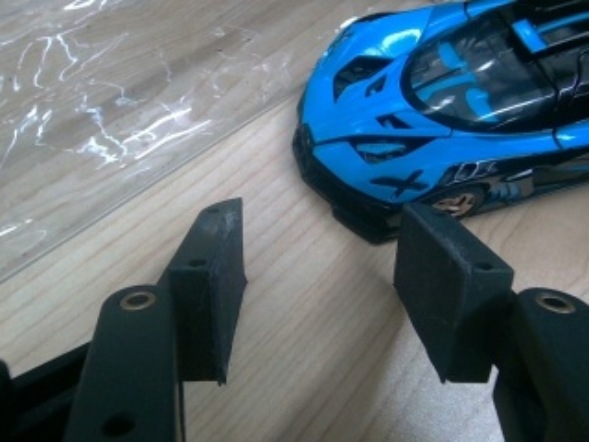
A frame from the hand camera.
Based on this photo, what's the distance between the spot at (505, 209) and the spot at (105, 52) (centimeters)? A rough figure will do. Digits only. Answer: 15
Hey, which is nearer the camera, the car at (485, 102) or the bag at (34, 118)? Answer: car
From this vantage point, how far off is the spot at (505, 209) (centimeters)? A rough figure will do. Digits only. Answer: 13
